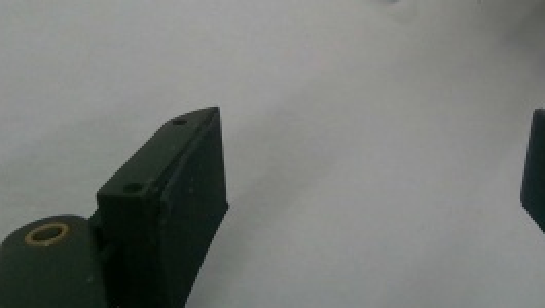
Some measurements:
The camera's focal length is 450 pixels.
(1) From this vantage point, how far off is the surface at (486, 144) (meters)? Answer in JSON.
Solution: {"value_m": 0.19}
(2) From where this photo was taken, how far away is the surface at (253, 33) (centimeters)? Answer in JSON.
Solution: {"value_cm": 18}
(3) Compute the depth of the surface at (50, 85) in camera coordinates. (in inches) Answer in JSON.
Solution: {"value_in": 6}
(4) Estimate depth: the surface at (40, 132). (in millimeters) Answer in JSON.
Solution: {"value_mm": 138}
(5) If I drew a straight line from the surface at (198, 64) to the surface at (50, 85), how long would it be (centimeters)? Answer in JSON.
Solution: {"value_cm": 5}
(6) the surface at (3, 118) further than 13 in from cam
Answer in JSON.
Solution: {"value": false}
